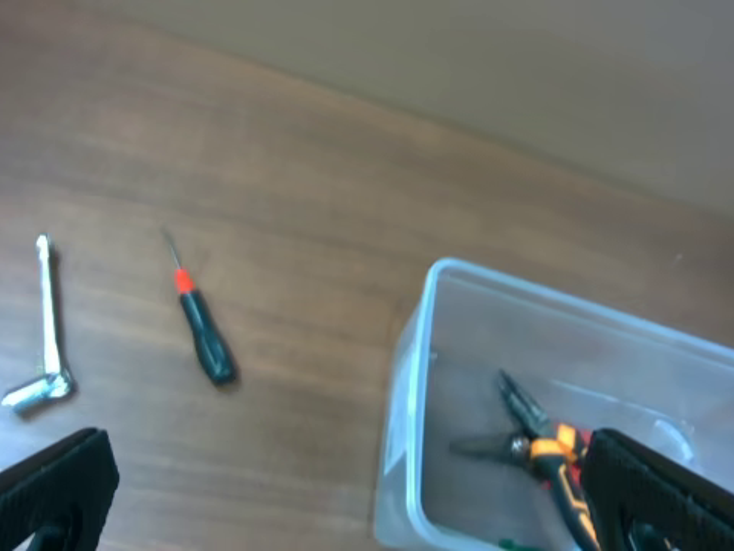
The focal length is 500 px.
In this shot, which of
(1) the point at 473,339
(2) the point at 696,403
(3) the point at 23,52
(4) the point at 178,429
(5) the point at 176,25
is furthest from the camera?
(5) the point at 176,25

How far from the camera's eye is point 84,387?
321 mm

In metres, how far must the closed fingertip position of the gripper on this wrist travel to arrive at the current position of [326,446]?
0.27

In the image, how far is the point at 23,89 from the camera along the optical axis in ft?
1.50

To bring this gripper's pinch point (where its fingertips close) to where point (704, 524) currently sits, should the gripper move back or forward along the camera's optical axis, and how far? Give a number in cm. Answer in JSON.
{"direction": "back", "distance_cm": 3.0}

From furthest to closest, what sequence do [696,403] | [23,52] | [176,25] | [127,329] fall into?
[176,25] > [23,52] > [696,403] > [127,329]

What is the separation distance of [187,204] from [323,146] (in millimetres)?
167

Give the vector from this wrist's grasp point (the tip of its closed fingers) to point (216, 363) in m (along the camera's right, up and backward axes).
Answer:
(-0.102, -0.027, -0.248)

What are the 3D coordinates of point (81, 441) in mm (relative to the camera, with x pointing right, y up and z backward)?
(-50, -29, -84)

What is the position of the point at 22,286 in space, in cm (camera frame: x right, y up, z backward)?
(-24.9, -0.8, -34.8)

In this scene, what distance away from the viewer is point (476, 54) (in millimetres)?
553

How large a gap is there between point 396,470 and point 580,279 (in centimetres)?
32.8

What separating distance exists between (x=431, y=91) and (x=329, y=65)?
0.411 ft

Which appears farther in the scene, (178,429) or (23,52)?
(23,52)

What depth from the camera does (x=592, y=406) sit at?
43.7 cm

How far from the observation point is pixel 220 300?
15.33 inches

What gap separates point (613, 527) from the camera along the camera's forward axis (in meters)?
0.09

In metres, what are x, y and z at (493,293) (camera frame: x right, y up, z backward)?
(0.090, -0.013, -0.357)

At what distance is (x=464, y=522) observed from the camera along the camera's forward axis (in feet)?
1.13

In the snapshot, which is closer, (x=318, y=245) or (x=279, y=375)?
(x=279, y=375)

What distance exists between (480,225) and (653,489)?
472 mm

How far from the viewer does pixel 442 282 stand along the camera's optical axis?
13.76 inches

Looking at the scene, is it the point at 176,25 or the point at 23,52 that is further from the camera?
the point at 176,25

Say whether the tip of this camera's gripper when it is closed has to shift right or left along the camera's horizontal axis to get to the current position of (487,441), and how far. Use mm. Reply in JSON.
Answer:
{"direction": "right", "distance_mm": 96}

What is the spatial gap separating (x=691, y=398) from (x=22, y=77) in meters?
0.68

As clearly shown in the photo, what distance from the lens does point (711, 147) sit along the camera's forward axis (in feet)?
2.02

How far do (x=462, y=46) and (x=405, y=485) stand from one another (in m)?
0.47
